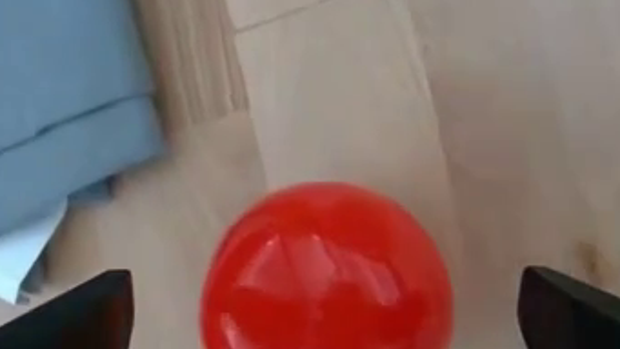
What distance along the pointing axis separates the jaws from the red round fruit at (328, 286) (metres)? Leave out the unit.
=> 0.007
